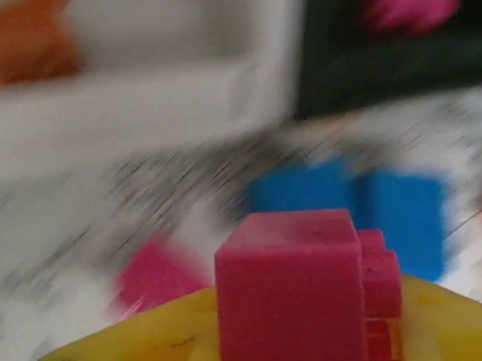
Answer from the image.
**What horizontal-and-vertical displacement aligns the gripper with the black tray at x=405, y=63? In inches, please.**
1.4 to the right, 0.4 up

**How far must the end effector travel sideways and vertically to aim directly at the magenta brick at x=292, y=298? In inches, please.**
0.1 to the left, 1.0 up

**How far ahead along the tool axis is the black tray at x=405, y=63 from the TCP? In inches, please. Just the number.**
4.3

